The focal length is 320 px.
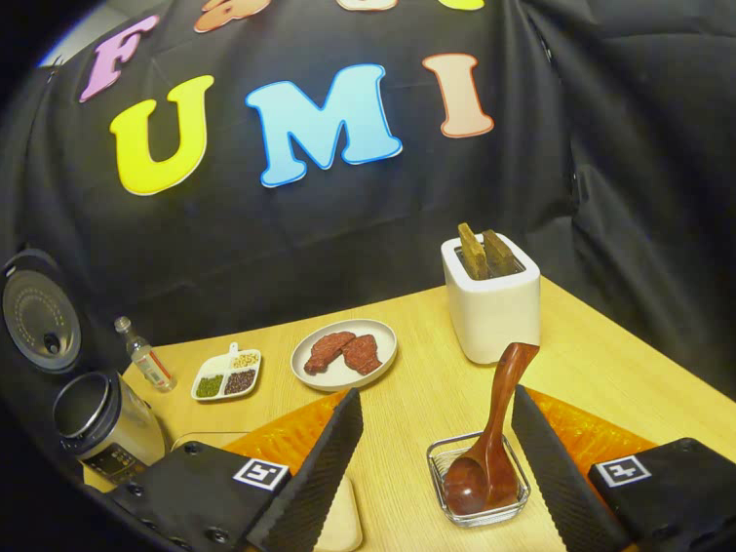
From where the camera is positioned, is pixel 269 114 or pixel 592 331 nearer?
pixel 592 331

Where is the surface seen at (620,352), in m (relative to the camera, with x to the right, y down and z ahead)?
(0.379, 0.143, 0.353)

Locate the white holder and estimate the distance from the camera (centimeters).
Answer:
(491,306), 40.0 centimeters

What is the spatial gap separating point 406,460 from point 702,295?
2.780 ft

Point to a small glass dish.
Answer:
(452, 515)

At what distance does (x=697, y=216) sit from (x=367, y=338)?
0.863 meters

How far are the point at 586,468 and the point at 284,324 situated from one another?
769 mm

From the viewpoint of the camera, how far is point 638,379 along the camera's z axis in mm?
290

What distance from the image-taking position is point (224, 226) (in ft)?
2.431

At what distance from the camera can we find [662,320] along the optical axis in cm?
56.7

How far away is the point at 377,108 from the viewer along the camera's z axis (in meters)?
0.713

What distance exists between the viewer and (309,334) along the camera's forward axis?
0.699 metres

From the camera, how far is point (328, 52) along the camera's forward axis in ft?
2.067

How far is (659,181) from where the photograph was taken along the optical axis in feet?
1.662

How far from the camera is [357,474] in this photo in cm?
31.6

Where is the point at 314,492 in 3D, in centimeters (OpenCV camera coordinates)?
(-2.2, 7.8, 7.7)

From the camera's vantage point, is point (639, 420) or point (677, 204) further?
point (677, 204)

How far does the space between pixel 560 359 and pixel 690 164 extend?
25.50 inches

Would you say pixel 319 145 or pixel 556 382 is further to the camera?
pixel 319 145
